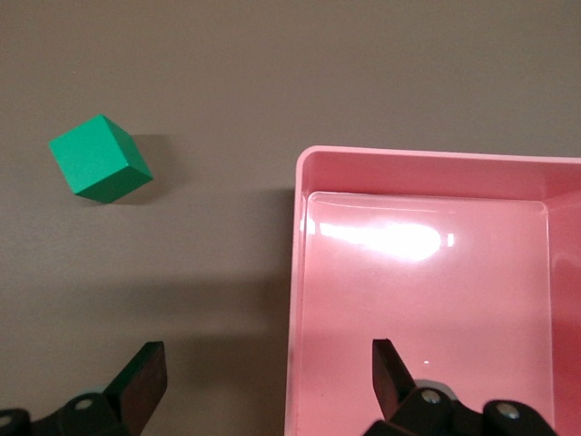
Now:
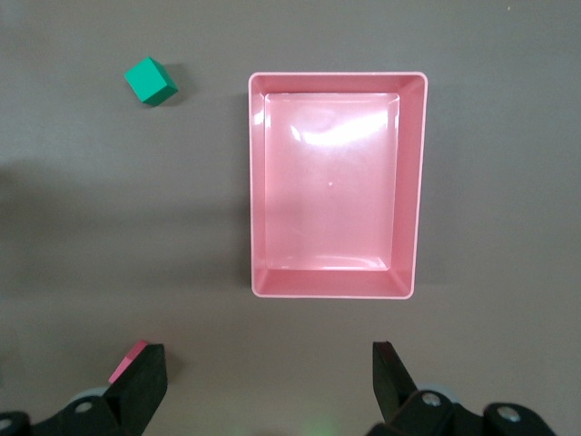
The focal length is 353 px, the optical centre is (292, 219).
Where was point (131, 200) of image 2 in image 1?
[29, 379]
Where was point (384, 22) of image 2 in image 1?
[510, 87]
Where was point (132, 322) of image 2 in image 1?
out of view
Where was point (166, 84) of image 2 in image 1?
[128, 163]
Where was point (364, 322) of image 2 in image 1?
out of view
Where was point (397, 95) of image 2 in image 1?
[543, 206]
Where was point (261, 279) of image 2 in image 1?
out of view
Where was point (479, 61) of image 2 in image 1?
out of view
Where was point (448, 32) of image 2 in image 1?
out of view
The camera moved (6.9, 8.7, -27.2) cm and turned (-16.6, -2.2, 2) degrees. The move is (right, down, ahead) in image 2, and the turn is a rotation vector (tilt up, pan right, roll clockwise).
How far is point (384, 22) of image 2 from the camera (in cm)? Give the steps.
Same point in image 1: (510, 87)
Lens distortion: small
With the camera's turn undone = (510, 87) rotated by (16.6, 2.2, -2) degrees = (564, -64)
Shift in x = 564 - 384 = 180 px
Pixels from centre = 564 - 292 = 272 px
Depth = (focal length * move right - pixels from centre * move ahead) / shift = (353 * 6.9 - 272 * (-27.2)) / 180 = (2435.7 - (-7398.4)) / 180 = 9834.1 / 180 = 54.6 cm
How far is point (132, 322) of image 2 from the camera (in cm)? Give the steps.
Same point in image 1: out of view, so can't triangulate
Estimated depth ≈ 65.8 cm
